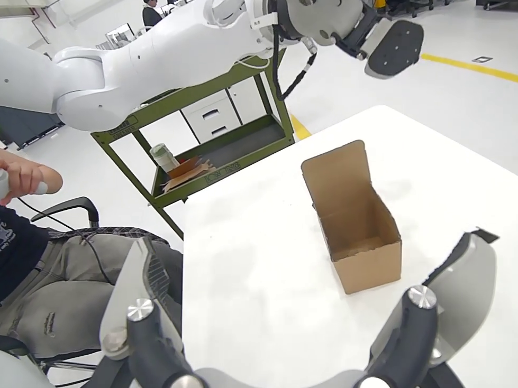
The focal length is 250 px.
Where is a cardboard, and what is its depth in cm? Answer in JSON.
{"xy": [362, 237], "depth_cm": 39.6}
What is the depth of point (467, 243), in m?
0.082
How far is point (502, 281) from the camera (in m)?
0.295
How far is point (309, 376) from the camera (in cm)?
30.2
